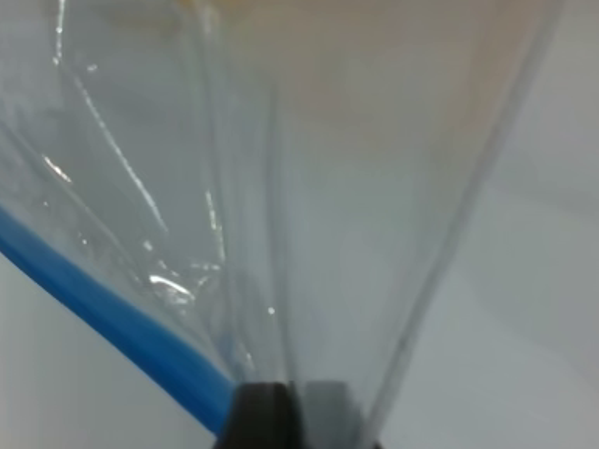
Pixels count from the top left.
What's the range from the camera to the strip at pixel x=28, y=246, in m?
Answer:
0.383 m
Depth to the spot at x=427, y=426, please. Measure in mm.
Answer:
221 mm
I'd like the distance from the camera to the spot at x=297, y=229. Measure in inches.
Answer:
9.7 in
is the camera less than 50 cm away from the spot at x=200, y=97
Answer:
yep
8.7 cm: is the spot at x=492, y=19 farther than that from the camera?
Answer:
yep
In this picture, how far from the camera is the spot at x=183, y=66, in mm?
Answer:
276 mm
